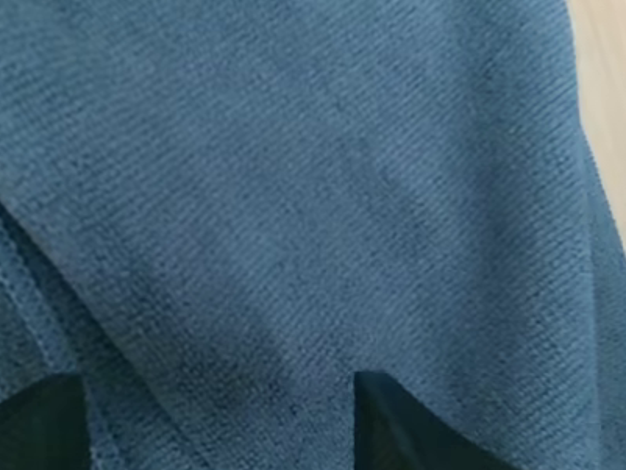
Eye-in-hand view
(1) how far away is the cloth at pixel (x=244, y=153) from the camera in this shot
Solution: 14.3 cm.
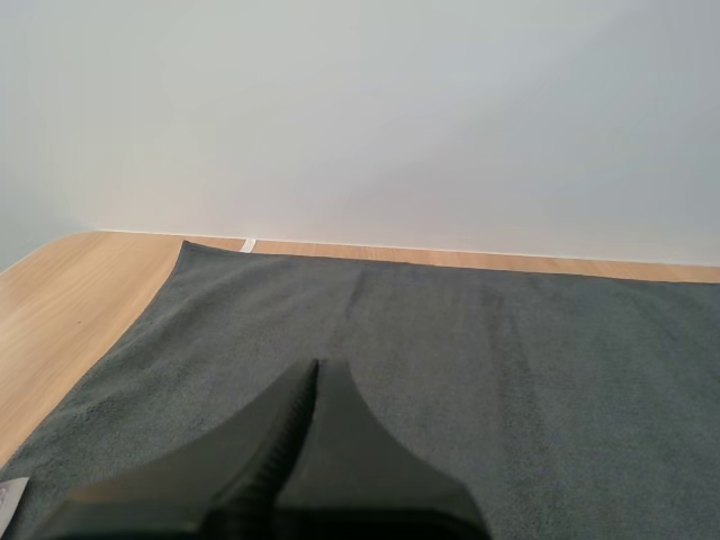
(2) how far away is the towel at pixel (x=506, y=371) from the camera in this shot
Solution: 32.4 cm.
